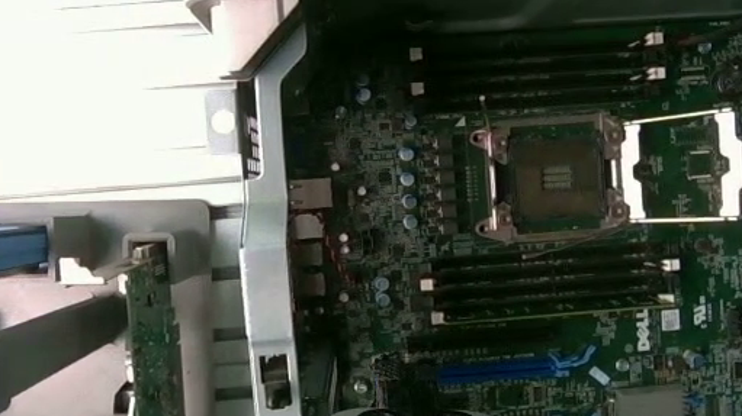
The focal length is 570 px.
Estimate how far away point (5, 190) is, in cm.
37.0
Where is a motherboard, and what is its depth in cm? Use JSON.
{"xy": [537, 228], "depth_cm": 35.1}
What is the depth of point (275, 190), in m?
0.216
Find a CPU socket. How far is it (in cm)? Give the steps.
Pixel: (553, 165)
Endpoints: (486, 182), (618, 174)
Apparent size = √((618 − 486)² + (182 − 174)²) = 132 px
True size ≈ 8.2 cm
Depth = focal length × true size ÷ apparent size = 570 × 8.2 ÷ 132 = 35.4 cm
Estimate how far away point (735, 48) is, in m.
0.353
